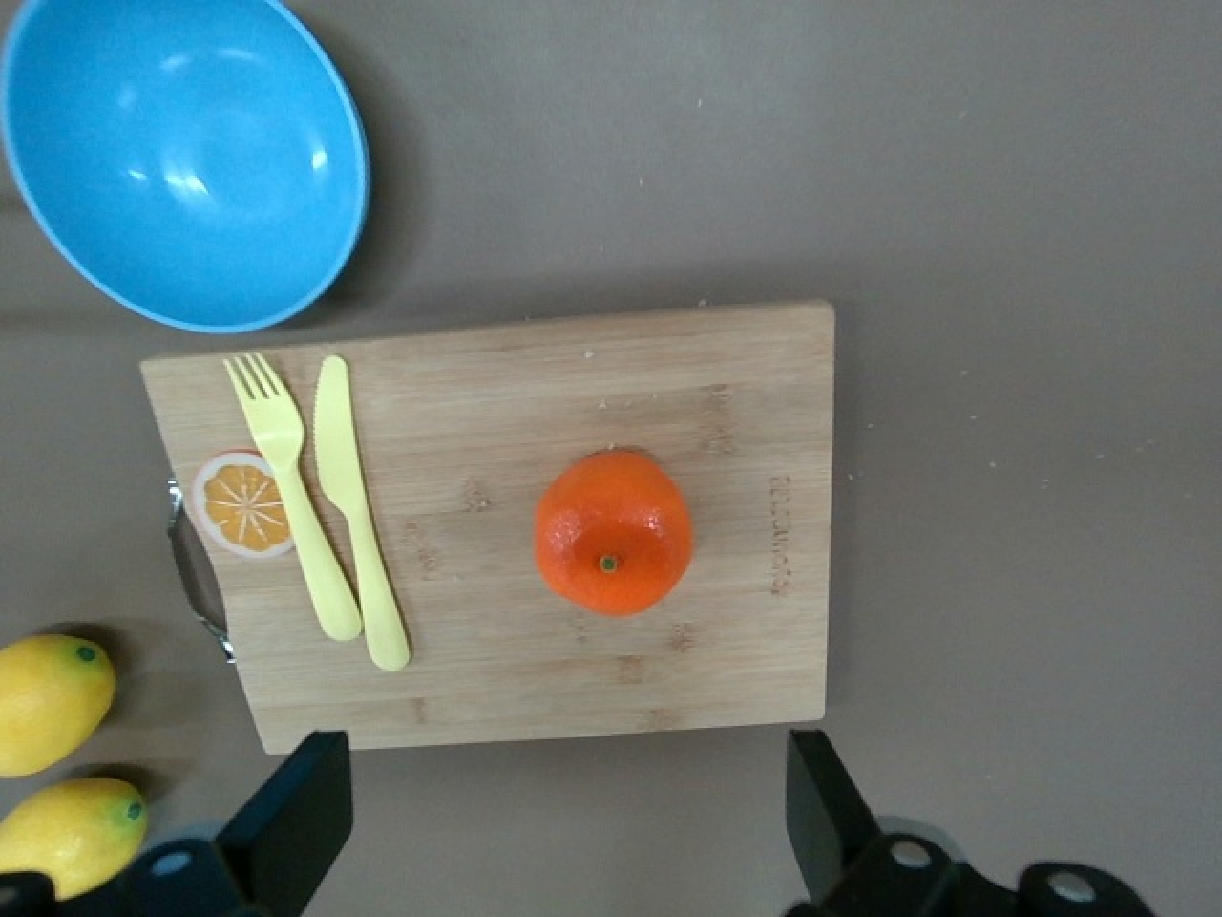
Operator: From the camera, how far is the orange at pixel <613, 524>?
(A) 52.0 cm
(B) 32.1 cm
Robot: (B)
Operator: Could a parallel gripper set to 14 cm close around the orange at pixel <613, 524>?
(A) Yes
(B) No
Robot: (A)
